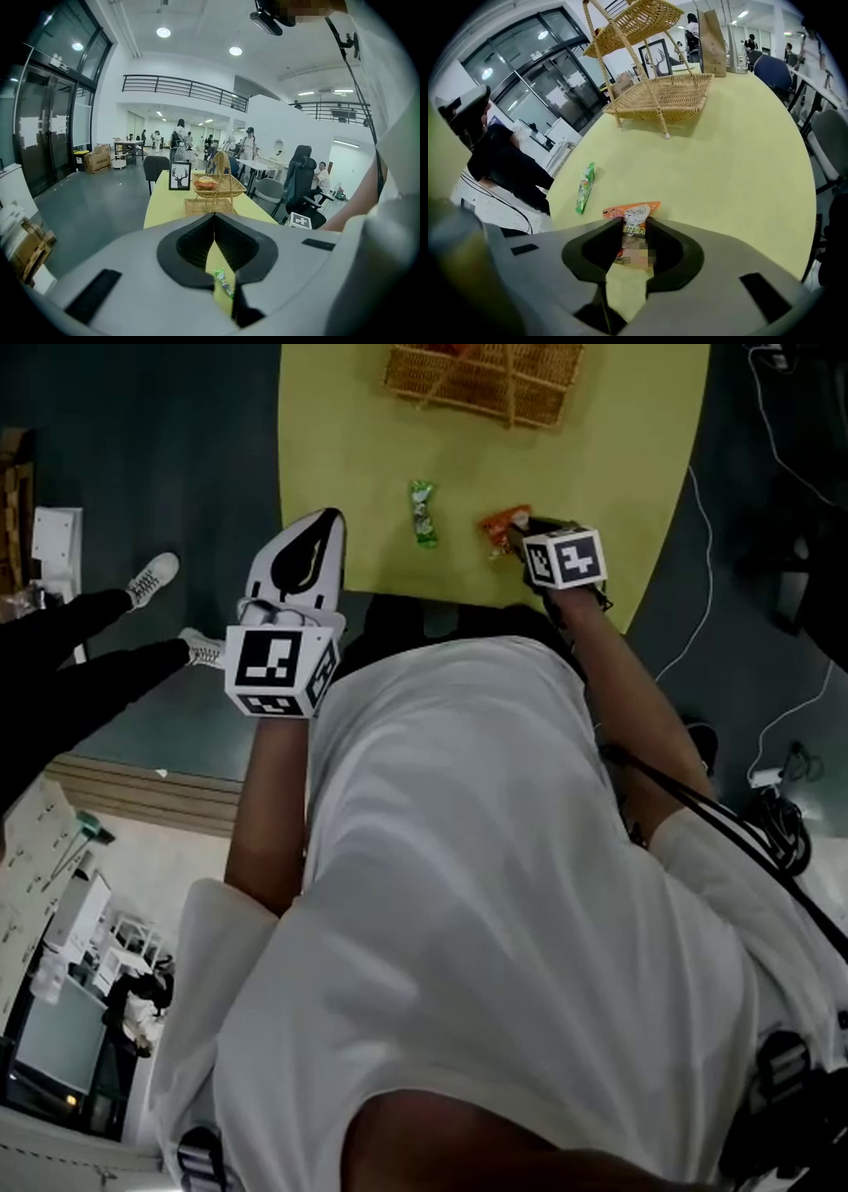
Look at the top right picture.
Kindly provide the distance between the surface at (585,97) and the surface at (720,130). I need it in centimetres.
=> 381.7 centimetres
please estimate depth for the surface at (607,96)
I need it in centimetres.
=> 311.6 centimetres
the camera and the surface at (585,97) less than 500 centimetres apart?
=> Yes
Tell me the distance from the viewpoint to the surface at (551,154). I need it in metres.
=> 1.529 metres
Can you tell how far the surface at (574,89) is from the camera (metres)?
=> 2.269 metres
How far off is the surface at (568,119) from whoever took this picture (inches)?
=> 99.0 inches
